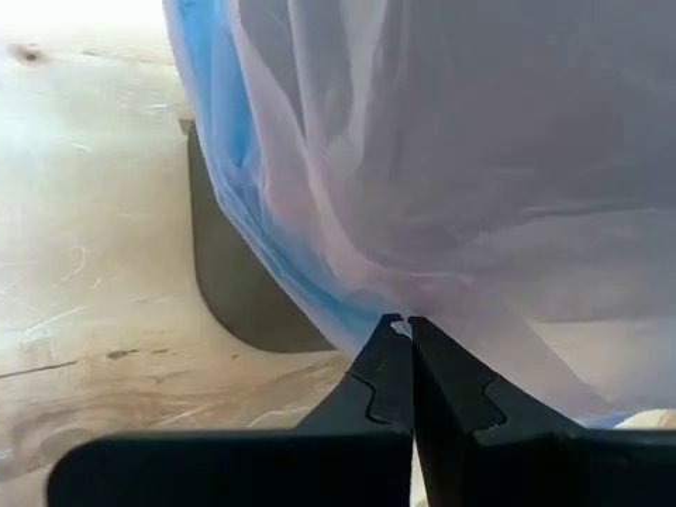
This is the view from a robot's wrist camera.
From the camera's viewpoint, the farther of pixel (242,317) and pixel (424,357) is pixel (242,317).
From the camera's viewpoint, the farther of pixel (64,245) and pixel (196,234) is pixel (196,234).
From the camera's viewpoint, the farther of pixel (500,393) and pixel (199,203) is pixel (199,203).
The scene depth at pixel (42,175) is 200 millimetres.
Pixel (500,393) lies at a distance from pixel (196,234) of about 189 millimetres.
